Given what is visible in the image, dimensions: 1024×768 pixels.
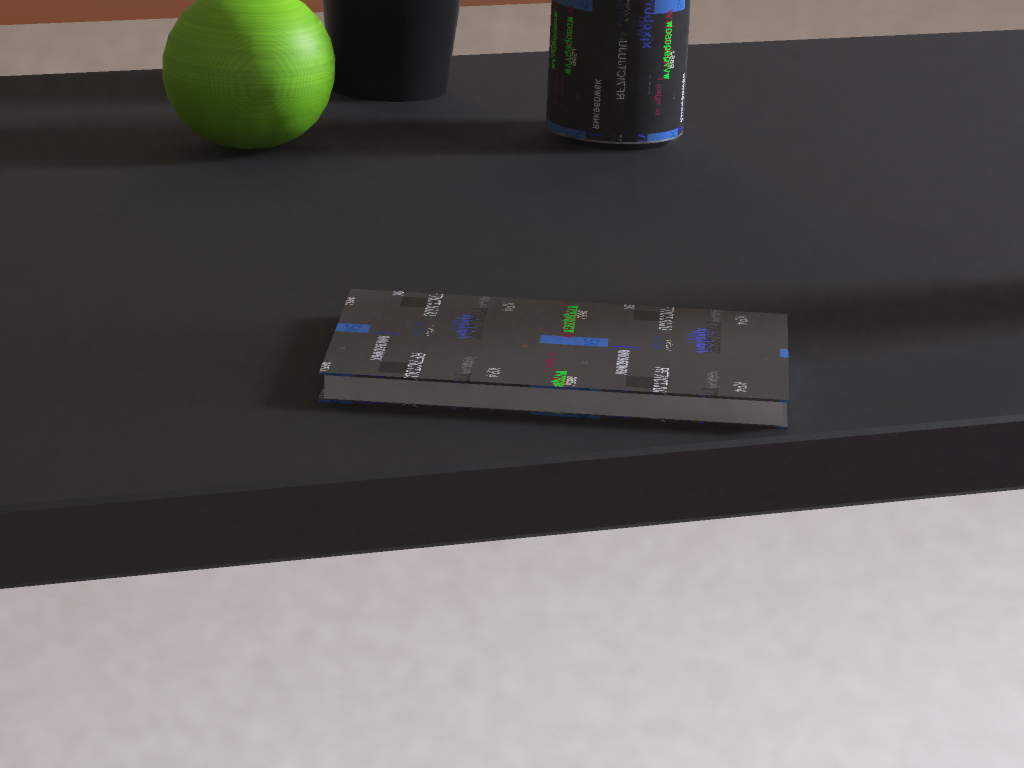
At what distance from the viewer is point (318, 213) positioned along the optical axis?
172.8cm

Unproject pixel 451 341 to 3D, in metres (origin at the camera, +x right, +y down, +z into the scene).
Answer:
(-0.023, -0.016, 1.502)

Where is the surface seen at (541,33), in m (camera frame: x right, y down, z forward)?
(0.049, -0.583, 6.554)

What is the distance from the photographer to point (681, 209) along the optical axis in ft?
5.784

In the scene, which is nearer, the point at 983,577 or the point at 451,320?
the point at 451,320

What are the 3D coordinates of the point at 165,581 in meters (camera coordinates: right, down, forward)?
(-0.343, 0.196, 3.902)

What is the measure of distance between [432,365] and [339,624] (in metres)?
2.353

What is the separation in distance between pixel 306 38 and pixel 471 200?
11.8cm

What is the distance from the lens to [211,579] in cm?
391.4

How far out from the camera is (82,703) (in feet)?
11.745

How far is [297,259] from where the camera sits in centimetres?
165.2

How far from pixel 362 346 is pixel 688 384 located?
12.6cm

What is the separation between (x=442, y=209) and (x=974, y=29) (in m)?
5.096

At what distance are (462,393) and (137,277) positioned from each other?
21.3 cm

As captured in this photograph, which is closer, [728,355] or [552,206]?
[728,355]

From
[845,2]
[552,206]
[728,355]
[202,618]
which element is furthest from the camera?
[845,2]

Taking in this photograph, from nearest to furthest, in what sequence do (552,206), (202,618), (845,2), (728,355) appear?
(728,355) < (552,206) < (202,618) < (845,2)

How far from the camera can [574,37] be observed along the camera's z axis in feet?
6.092

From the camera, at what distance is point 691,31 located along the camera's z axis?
6624 millimetres

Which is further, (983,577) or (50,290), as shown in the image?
(983,577)

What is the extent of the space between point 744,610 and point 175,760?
0.690 m

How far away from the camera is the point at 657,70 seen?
185.8 centimetres

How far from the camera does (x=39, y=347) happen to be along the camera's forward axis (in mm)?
1511
